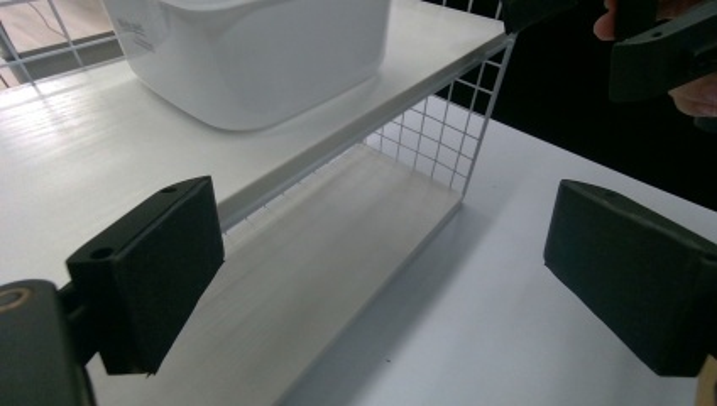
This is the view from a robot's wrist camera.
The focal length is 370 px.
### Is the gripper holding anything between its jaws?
No, nothing is held between the jaws.

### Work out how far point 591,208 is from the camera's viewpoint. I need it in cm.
Point 591,208 sits 7.2 cm from the camera.

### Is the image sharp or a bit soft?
The image is a bit soft and grainy.

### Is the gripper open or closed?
The gripper is open, with its two dark jaws spread well apart.

